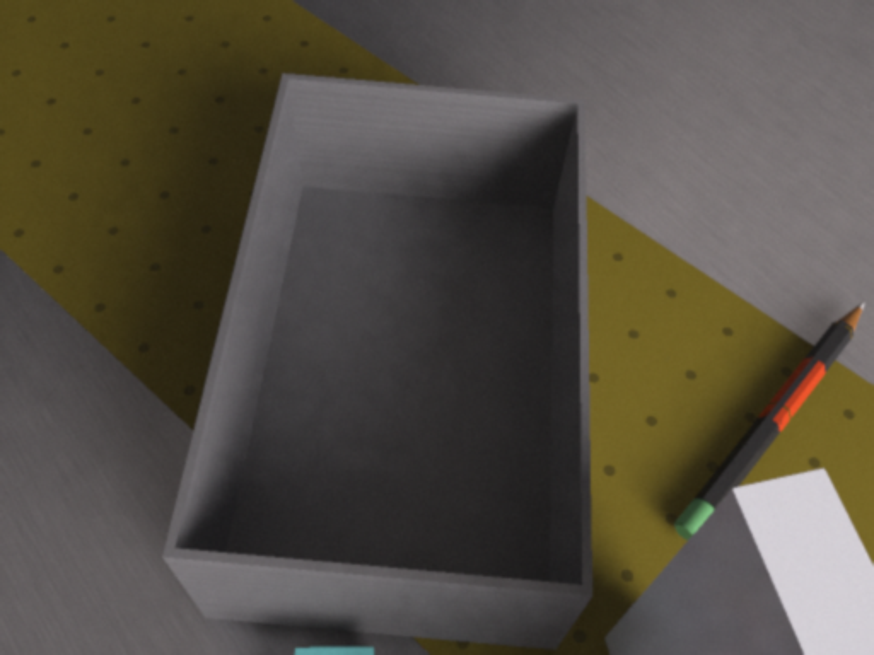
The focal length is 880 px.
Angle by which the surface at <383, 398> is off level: 0 deg
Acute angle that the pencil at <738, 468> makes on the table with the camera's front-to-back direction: 38 deg
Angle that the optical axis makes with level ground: 58 deg
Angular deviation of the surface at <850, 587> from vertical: 90 deg
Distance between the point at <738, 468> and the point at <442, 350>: 4.8 inches
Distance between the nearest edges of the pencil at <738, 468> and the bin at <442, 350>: 1.7 inches
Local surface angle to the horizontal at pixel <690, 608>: 90 deg
